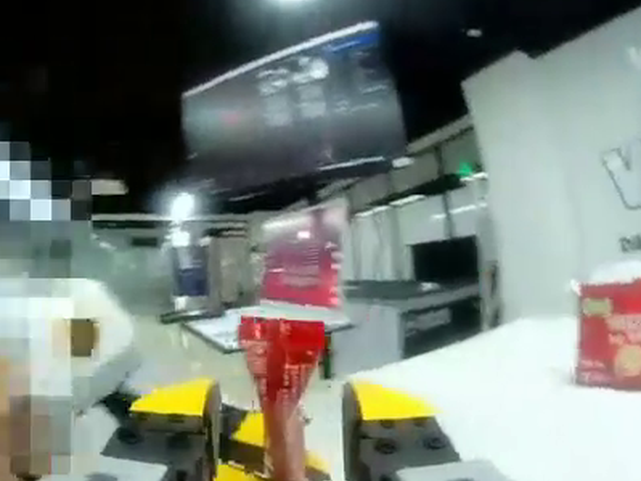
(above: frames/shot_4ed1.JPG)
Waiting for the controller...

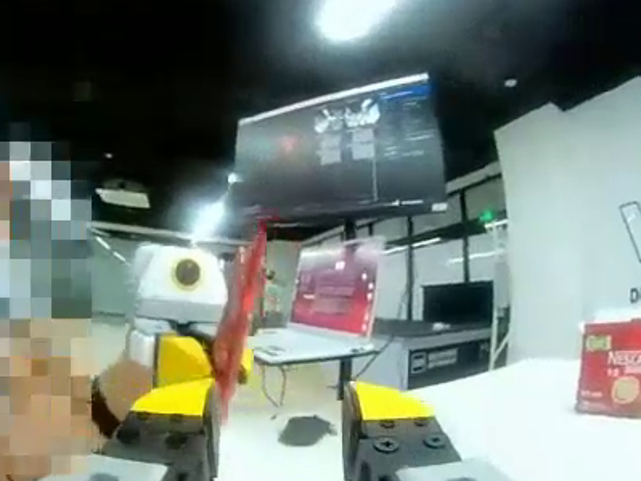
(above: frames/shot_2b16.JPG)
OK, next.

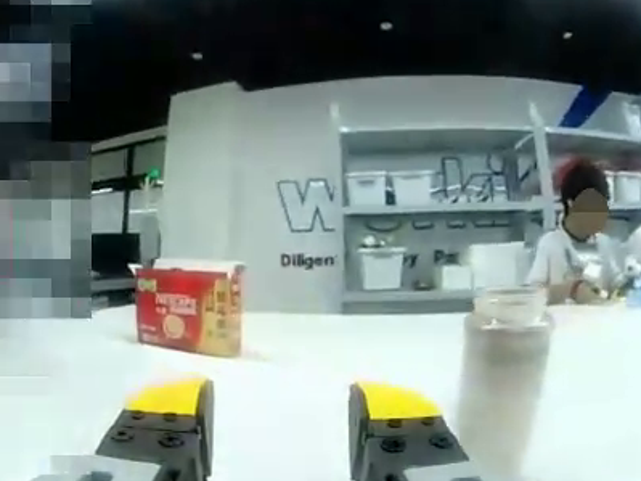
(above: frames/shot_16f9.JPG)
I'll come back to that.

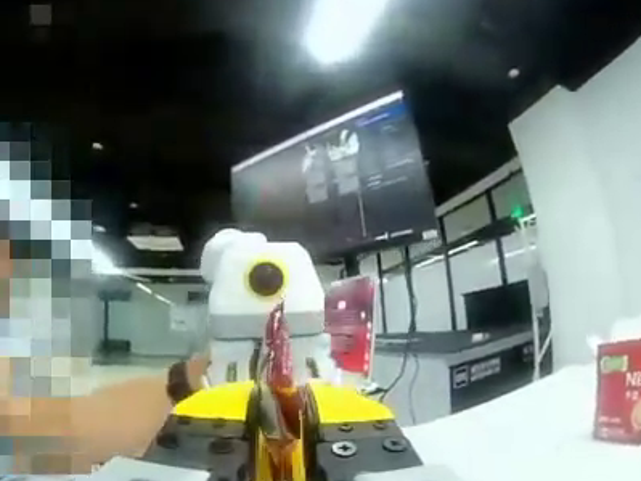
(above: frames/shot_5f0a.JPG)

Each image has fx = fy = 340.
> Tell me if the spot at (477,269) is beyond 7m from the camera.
no
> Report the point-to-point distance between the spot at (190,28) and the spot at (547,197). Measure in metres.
2.83m
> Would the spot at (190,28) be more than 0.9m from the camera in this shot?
yes
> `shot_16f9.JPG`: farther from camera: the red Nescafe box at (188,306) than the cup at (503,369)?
yes
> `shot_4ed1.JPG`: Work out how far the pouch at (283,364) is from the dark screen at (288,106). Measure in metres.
0.72m
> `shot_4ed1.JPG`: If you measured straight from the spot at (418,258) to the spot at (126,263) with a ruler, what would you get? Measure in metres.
3.88m
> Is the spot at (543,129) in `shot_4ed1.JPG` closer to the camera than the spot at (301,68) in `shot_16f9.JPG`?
yes
